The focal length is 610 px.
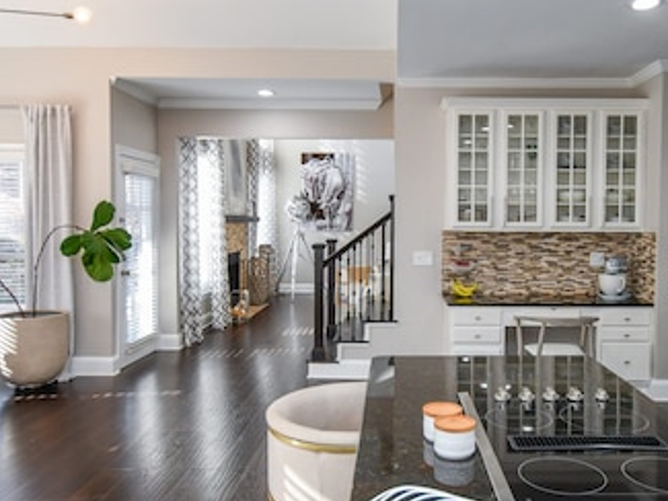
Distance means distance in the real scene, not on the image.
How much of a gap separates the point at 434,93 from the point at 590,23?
5.91ft

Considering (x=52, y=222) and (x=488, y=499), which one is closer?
(x=488, y=499)

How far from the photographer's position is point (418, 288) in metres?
5.25

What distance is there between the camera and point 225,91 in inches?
245

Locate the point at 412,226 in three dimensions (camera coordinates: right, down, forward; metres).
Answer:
(0.70, -0.21, 5.20)

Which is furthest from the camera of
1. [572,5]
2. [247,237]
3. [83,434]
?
[247,237]

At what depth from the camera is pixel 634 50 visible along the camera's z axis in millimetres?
3992

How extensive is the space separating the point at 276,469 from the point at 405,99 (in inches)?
148

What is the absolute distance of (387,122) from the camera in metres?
6.68

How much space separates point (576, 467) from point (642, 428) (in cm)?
37

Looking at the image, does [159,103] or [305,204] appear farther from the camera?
[305,204]

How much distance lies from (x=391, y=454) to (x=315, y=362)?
4050 mm

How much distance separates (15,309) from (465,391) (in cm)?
512

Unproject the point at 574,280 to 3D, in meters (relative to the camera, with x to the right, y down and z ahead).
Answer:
(2.12, 0.26, 5.11)

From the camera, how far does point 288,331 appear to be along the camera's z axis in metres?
7.88

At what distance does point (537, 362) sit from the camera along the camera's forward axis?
2392mm

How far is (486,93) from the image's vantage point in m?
5.00

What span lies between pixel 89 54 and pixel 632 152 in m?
4.80

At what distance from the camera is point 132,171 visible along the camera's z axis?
623cm

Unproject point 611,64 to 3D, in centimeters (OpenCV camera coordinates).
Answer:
(216, -144, 440)

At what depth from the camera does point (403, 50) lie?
4.17 metres

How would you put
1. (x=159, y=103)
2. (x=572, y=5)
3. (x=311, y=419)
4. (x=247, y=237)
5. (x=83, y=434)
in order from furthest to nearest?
(x=247, y=237), (x=159, y=103), (x=83, y=434), (x=572, y=5), (x=311, y=419)

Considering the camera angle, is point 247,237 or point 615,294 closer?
point 615,294
